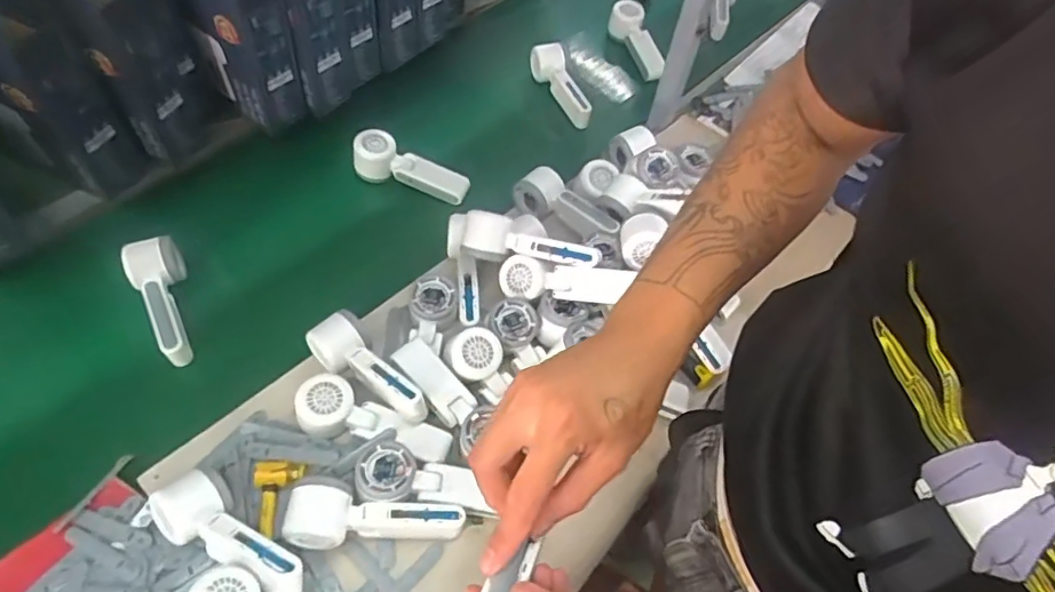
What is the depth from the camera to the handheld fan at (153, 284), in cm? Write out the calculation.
Opposite edges: (137, 241), (191, 362)
Physical size across the view ≈ 15.6 cm
Size in the image = √((191 - 137)² + (362 - 241)²) = 133 px
Focal length ≈ 640 px
Depth = focal length · physical size / size in the image = 640 · 15.6 / 133 = 75.1 cm
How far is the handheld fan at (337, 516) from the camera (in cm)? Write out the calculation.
Opposite edges: (285, 510), (462, 530)
Physical size across the view ≈ 17.2 cm
Size in the image = √((462 - 285)² + (530 - 510)²) = 178 px
Depth = focal length · physical size / size in the image = 640 · 17.2 / 178 = 61.8 cm
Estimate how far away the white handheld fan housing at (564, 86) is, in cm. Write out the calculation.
Opposite edges: (539, 44), (581, 129)
Physical size across the view ≈ 15.5 cm
Size in the image = √((581 - 539)² + (129 - 44)²) = 95 px
Depth = focal length · physical size / size in the image = 640 · 15.5 / 95 = 104.4 cm
